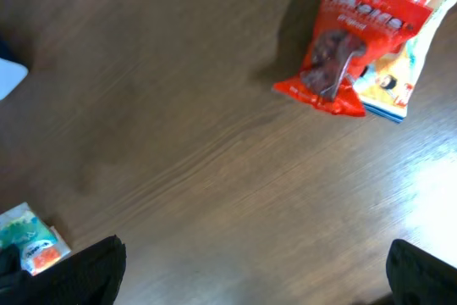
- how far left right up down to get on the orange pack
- right by 11.0cm and up by 7.0cm
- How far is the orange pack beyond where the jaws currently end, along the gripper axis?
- 23.6cm
